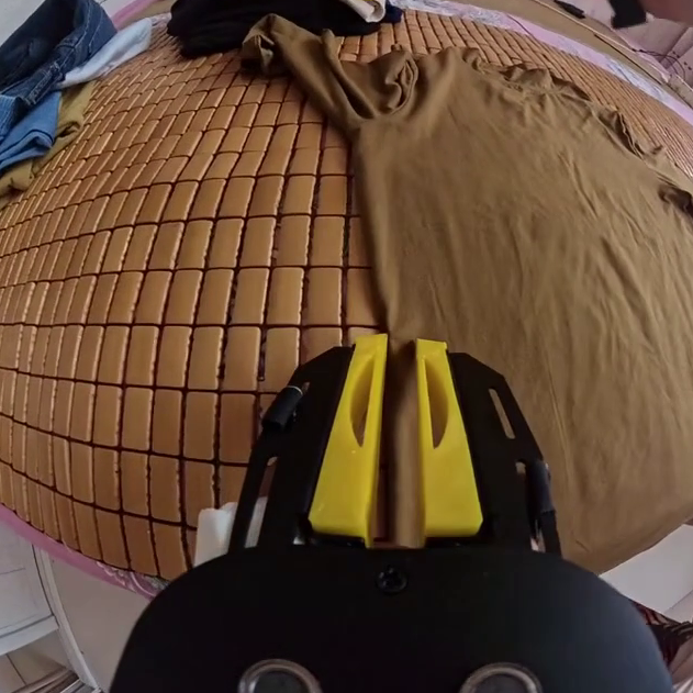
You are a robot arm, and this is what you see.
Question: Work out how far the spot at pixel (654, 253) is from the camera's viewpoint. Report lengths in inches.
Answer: 8.0 inches

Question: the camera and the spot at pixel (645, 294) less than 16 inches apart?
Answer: Yes

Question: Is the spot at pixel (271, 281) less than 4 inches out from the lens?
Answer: No

